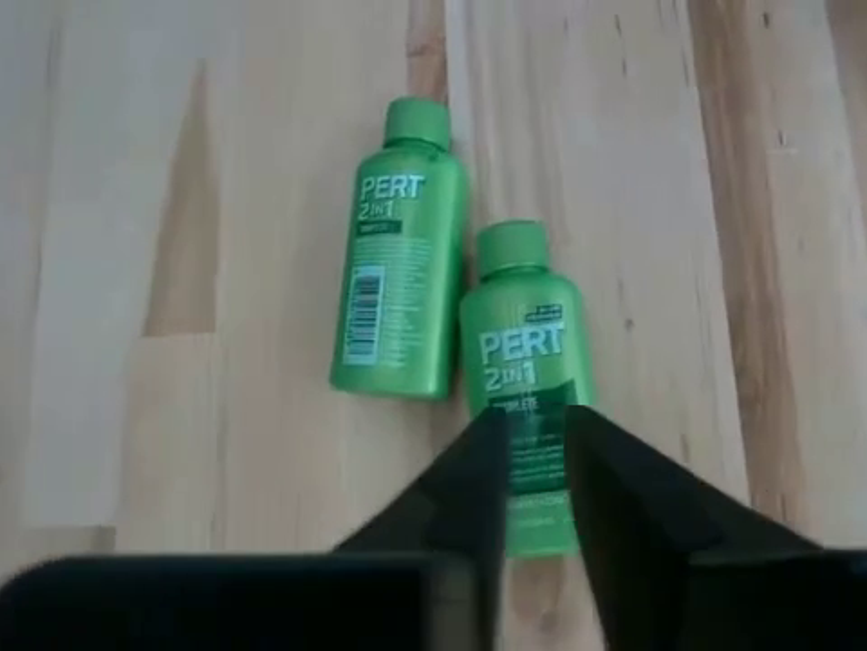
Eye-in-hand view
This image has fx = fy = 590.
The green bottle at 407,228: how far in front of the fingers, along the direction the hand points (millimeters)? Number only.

85

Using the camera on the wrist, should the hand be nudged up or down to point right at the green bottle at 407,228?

up

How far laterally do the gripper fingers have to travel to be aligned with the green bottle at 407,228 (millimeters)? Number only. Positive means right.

-36

